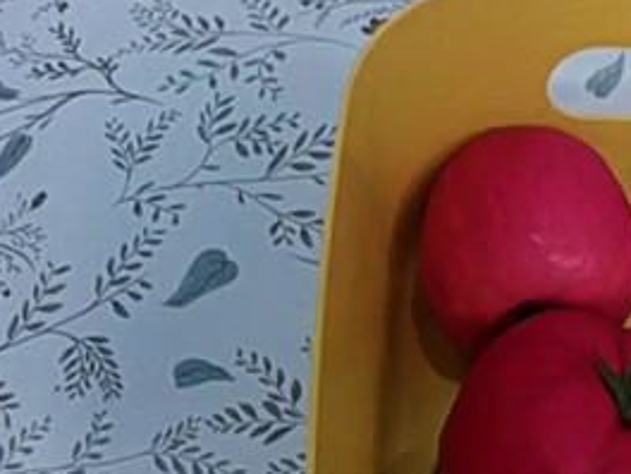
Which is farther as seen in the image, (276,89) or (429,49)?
(276,89)

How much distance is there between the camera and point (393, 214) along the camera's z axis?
0.870 feet

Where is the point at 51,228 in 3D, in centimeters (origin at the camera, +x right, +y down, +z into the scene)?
(-11.3, -0.4, 33.8)

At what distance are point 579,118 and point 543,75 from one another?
0.025 metres

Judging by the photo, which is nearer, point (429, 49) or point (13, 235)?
point (429, 49)

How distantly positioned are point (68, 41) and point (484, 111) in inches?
9.05

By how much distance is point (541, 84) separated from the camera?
252 millimetres

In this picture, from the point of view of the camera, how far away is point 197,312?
0.311 meters

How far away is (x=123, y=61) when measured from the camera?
1.241ft

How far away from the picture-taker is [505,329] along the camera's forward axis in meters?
0.238

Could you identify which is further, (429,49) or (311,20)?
(311,20)

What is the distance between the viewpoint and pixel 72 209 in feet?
1.119

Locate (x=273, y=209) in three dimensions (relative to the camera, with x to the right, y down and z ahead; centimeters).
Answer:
(-1.7, -1.1, 32.8)

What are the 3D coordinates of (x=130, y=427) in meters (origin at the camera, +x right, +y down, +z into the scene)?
(-0.069, 0.069, 0.292)

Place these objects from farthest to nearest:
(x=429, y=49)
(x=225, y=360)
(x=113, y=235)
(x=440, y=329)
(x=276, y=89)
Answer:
(x=276, y=89), (x=113, y=235), (x=225, y=360), (x=440, y=329), (x=429, y=49)

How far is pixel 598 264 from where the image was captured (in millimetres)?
230

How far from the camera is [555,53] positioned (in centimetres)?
24.3

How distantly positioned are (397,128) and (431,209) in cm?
2.8

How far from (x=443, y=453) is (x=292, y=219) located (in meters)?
0.131

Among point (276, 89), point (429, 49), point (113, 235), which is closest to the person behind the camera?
point (429, 49)

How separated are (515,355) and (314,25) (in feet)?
0.706

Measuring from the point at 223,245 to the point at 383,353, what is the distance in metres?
0.096

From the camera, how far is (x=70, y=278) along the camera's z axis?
324mm
